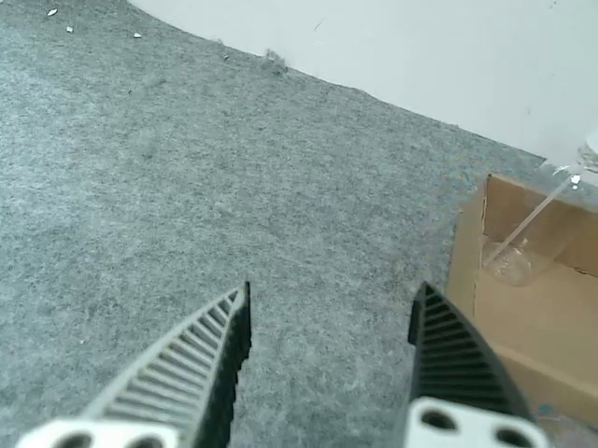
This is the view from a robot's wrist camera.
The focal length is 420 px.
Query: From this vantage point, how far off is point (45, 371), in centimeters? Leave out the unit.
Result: 20.0
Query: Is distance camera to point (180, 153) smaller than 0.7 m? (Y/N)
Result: Y
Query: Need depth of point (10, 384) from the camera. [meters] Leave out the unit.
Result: 0.193
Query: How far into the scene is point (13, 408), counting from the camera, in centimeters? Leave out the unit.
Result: 18.7
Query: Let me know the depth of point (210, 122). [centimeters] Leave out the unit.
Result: 34.6
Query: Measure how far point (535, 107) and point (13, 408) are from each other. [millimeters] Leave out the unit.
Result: 481
